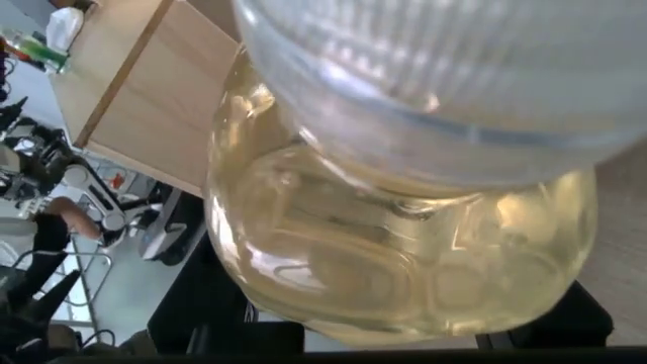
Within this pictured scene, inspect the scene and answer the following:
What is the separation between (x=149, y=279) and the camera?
7.484ft

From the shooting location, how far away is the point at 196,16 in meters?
0.660

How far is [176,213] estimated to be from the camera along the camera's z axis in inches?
80.15

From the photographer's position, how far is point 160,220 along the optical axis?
204.3 cm

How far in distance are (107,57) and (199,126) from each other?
21.5 centimetres

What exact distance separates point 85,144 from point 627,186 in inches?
31.81

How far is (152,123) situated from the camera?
67.9 cm

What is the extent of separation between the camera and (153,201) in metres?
2.093

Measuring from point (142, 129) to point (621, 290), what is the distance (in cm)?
76.7

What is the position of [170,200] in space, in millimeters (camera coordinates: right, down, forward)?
(-987, 129, 2084)

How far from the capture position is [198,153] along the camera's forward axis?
0.757m

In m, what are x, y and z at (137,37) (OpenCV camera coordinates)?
(-0.364, -0.278, 0.631)

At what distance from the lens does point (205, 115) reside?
740mm

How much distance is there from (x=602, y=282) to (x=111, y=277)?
125.02 inches

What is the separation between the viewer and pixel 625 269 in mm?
280

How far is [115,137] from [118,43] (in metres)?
0.184

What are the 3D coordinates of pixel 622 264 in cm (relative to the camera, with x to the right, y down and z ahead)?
(25.7, 7.3, 28.3)

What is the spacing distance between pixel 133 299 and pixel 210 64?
7.224 ft
